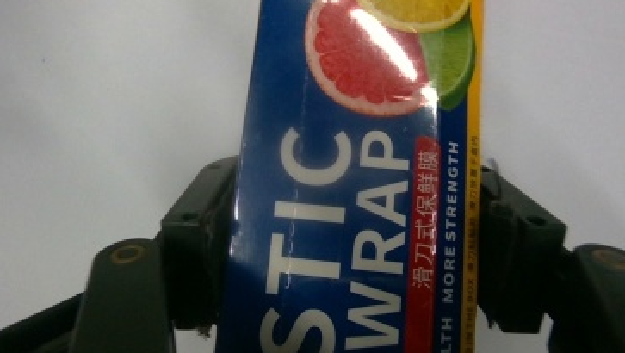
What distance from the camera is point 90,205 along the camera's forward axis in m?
0.122

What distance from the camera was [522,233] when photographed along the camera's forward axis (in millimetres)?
69

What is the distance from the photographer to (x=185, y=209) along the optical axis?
0.072 metres

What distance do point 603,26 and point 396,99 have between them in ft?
0.451

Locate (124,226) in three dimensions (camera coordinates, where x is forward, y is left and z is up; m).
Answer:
(0.122, 0.062, -0.016)

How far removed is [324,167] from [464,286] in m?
0.030

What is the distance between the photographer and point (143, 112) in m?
0.128

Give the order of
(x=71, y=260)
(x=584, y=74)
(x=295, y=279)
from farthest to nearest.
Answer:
1. (x=584, y=74)
2. (x=71, y=260)
3. (x=295, y=279)

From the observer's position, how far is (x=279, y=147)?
0.063 meters

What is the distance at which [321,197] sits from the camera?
6.1 cm

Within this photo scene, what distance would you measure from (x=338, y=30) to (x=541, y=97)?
0.363 ft

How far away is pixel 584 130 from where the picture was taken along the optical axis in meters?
0.140

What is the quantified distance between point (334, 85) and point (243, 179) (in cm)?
2.2

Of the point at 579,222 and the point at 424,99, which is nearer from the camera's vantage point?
the point at 424,99

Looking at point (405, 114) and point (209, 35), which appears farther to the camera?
point (209, 35)

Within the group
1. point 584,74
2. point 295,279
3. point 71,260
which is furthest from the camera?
point 584,74

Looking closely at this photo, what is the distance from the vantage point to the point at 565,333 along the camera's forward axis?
0.065 meters

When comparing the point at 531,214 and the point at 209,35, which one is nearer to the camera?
the point at 531,214

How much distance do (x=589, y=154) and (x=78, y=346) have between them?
16.4 cm

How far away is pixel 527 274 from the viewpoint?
7.0 centimetres

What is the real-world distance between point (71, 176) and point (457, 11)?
0.408 ft

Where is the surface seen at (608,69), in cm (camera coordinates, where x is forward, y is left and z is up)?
(14.4, -11.4, 4.1)

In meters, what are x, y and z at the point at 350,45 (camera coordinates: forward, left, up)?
(0.065, -0.007, 0.023)
